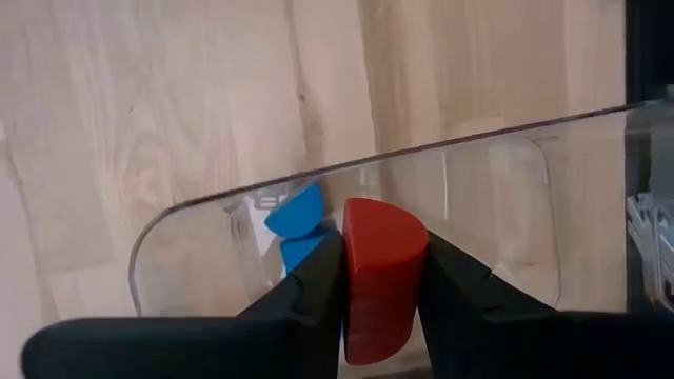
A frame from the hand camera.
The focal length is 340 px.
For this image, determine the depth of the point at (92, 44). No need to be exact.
8 inches
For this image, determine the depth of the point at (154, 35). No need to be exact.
8 inches
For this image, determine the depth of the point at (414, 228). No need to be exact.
4 inches
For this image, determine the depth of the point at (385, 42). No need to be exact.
9 inches
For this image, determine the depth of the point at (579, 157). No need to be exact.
10 inches
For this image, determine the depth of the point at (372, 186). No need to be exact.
9 inches
